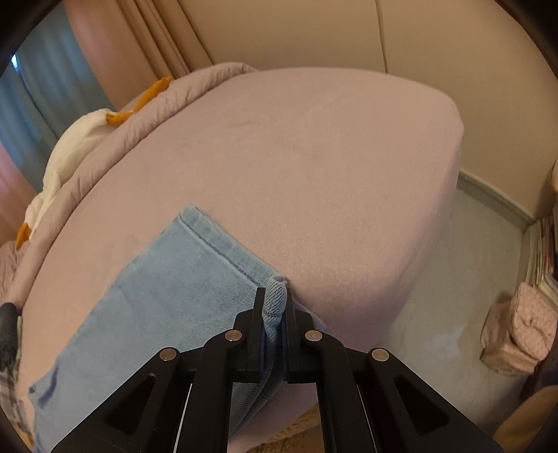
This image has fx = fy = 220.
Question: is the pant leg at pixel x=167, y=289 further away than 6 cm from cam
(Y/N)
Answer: Y

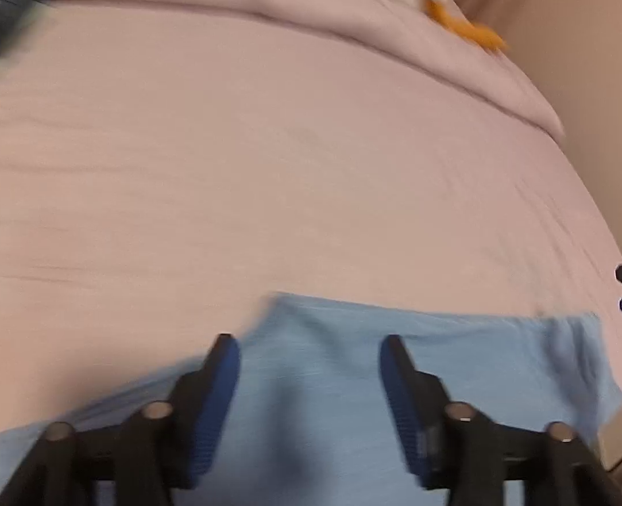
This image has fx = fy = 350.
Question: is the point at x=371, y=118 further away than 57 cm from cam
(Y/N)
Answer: N

